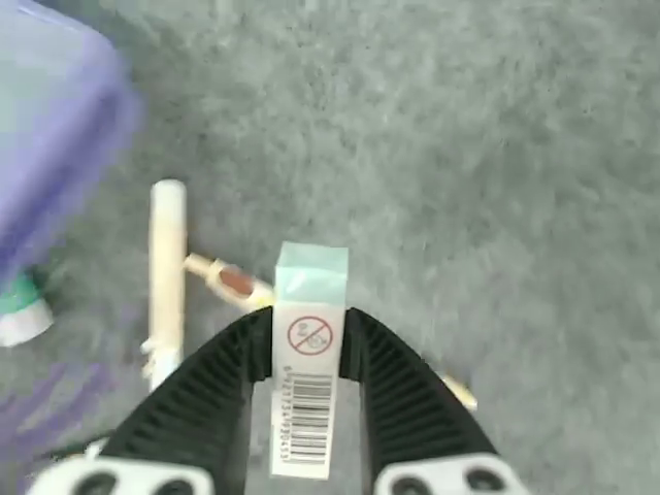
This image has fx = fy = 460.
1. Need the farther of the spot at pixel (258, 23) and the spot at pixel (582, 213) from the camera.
The spot at pixel (582, 213)
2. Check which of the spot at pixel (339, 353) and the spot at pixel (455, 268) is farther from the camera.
The spot at pixel (455, 268)
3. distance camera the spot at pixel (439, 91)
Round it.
Around 7 inches
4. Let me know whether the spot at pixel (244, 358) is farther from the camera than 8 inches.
No
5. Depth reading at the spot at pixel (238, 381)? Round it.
Around 4 inches
